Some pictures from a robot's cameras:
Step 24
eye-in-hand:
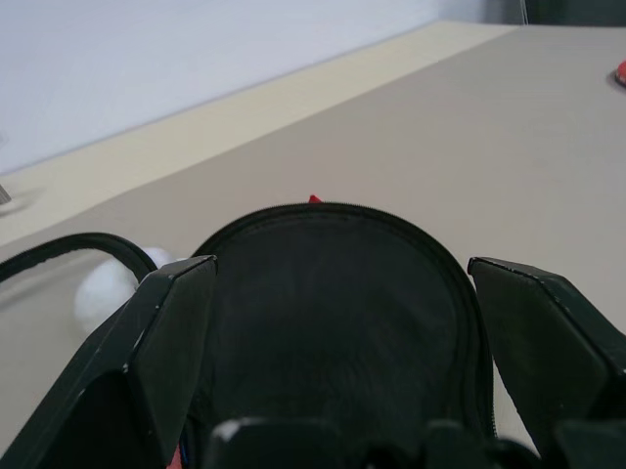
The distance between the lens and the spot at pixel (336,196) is 326 millimetres.
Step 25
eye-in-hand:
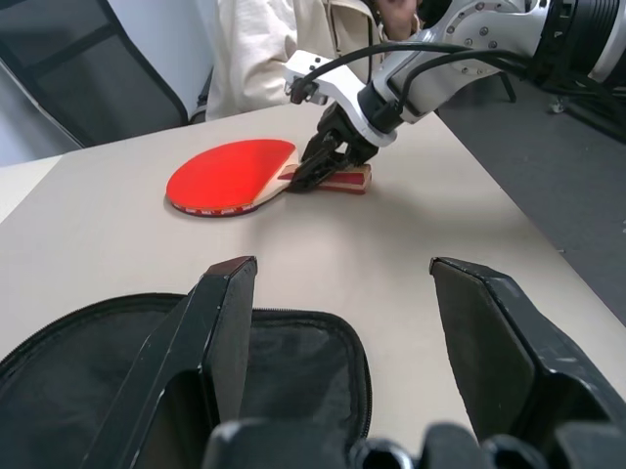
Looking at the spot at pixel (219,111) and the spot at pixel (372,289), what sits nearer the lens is the spot at pixel (372,289).
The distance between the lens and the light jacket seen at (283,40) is 691 millimetres.
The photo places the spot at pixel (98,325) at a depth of 301 millimetres.
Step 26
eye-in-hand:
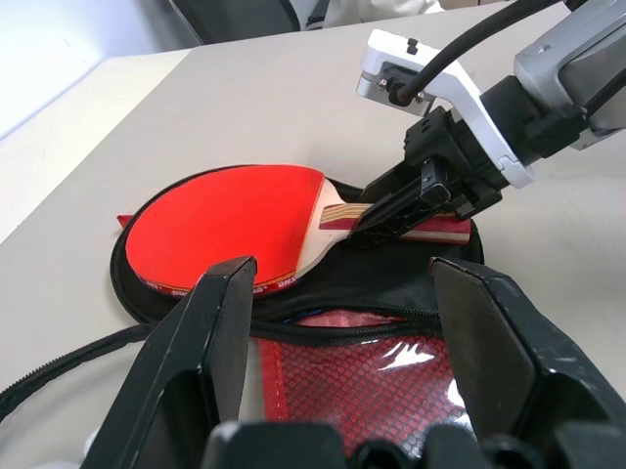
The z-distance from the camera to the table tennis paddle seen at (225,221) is 291 millimetres.
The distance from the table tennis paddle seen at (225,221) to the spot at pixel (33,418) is 168 millimetres.
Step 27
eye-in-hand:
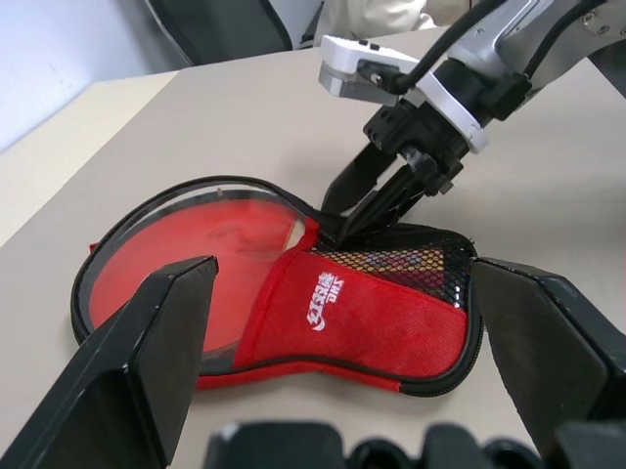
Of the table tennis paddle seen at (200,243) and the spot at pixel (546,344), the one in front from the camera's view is the spot at pixel (546,344).
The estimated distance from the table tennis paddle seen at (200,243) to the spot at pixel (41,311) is 128 millimetres.
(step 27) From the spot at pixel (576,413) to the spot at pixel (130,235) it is 326 millimetres.
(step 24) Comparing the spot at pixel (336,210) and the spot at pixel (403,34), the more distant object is the spot at pixel (403,34).
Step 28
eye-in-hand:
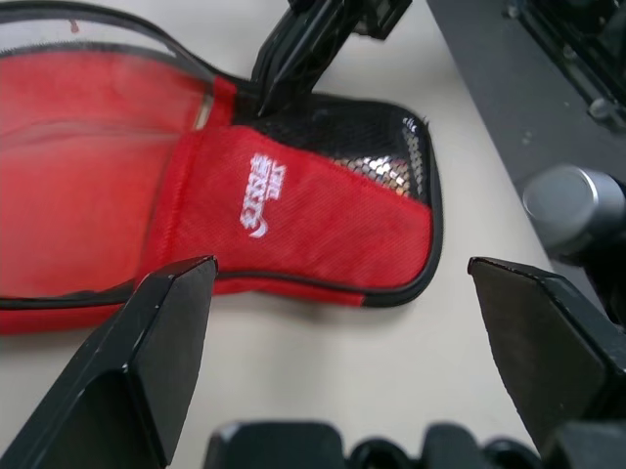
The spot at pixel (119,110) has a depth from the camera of 199 millimetres.
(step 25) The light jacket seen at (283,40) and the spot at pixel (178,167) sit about 337 millimetres from each other.
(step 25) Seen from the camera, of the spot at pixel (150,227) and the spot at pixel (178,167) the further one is the spot at pixel (178,167).
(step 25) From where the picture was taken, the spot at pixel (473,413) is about 77 millimetres away.
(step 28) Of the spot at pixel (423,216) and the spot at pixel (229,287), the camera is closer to the spot at pixel (229,287).
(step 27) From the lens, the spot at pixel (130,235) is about 322 millimetres away.
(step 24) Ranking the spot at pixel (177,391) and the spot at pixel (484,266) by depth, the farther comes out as the spot at pixel (484,266).
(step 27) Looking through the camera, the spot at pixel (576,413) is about 64 millimetres away.
